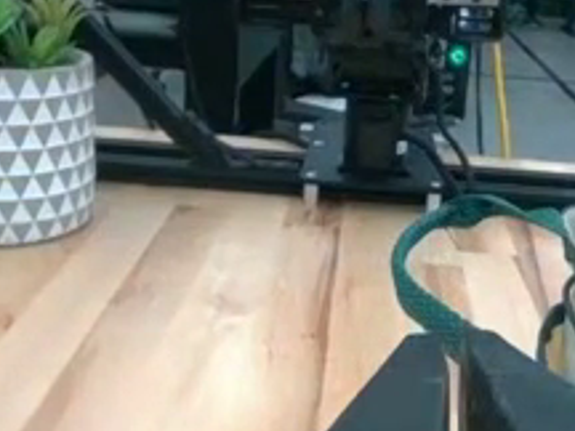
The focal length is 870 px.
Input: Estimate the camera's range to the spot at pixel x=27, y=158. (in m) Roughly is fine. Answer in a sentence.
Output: Along the camera's viewing axis, the spot at pixel x=27, y=158 is 0.61 m out.
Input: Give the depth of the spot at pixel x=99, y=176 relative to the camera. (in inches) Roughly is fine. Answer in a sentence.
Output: The camera sees the spot at pixel x=99, y=176 at a depth of 31 in.
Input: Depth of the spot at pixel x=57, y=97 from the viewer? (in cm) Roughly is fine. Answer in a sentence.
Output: The spot at pixel x=57, y=97 sits 61 cm from the camera.
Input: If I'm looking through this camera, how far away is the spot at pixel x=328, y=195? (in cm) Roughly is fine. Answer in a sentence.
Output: The spot at pixel x=328, y=195 appears at a camera distance of 76 cm.
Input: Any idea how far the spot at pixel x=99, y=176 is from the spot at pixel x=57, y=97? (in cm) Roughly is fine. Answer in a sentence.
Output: The Euclidean distance from the spot at pixel x=99, y=176 to the spot at pixel x=57, y=97 measures 18 cm.
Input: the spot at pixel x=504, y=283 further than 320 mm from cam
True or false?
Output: true
